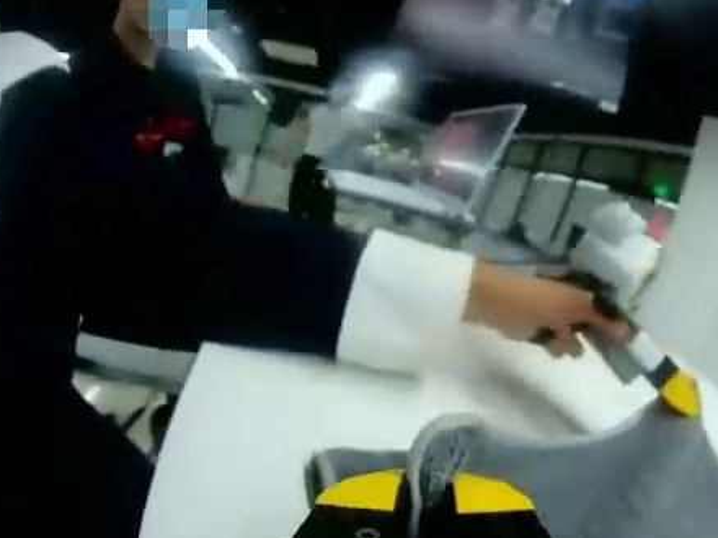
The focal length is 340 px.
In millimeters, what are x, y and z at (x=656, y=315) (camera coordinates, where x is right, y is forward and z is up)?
(2234, 1894, -283)

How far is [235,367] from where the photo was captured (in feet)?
0.807

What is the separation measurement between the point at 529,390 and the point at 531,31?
68.7 cm

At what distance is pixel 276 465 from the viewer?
0.169 m

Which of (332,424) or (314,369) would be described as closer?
(332,424)

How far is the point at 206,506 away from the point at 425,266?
0.227 meters

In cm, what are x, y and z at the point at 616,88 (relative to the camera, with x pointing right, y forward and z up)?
(43.2, 43.1, 34.7)

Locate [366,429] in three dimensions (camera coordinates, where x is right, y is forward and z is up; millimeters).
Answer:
(3, 218, -108)

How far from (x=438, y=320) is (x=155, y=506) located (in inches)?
9.26

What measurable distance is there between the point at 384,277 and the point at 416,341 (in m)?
0.058

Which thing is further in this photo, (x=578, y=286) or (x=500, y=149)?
(x=500, y=149)

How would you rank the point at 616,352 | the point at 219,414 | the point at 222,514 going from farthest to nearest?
the point at 616,352, the point at 219,414, the point at 222,514

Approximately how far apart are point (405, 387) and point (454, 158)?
598 mm

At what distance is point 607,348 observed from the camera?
0.241 metres

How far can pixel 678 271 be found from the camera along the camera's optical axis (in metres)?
1.775

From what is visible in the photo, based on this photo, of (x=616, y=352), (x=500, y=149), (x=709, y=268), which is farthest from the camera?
(x=709, y=268)

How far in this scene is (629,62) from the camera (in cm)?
40.4

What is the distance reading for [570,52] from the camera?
0.481 metres

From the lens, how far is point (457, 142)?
2.454 feet

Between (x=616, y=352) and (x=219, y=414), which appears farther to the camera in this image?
(x=616, y=352)

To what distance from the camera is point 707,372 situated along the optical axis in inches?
53.96

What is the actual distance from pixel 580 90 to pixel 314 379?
0.645m

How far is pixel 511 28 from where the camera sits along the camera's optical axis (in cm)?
55.9
